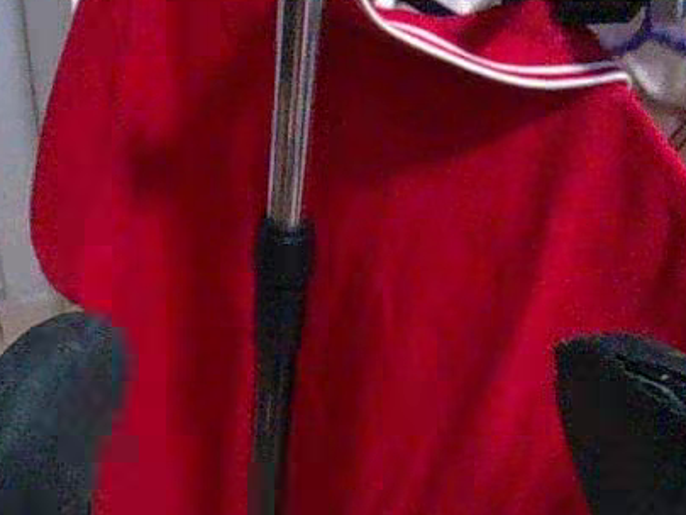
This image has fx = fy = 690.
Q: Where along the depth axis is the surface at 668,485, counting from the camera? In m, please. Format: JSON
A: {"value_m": 0.077}
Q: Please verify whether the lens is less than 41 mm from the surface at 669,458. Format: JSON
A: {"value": false}
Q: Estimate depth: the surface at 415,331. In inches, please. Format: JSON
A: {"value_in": 14.1}
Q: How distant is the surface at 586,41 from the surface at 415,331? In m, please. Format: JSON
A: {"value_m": 0.153}
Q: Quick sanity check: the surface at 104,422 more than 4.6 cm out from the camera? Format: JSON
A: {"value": true}
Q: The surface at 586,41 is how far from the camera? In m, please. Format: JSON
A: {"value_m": 0.290}
